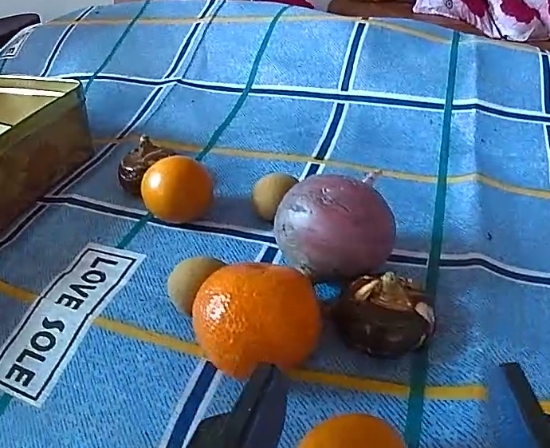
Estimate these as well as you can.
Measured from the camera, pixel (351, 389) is 0.173 m away.
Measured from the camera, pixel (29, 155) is 0.278 m away.
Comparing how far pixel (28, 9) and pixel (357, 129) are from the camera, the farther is pixel (28, 9).
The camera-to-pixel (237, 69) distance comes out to 0.393 m.
